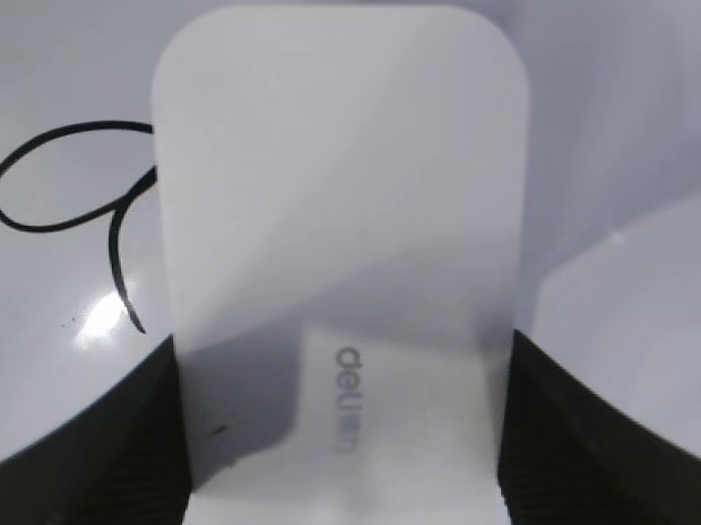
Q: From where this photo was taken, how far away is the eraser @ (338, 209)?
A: 9 cm.
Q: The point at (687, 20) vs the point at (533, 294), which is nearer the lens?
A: The point at (687, 20).
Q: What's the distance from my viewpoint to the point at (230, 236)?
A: 9 cm.
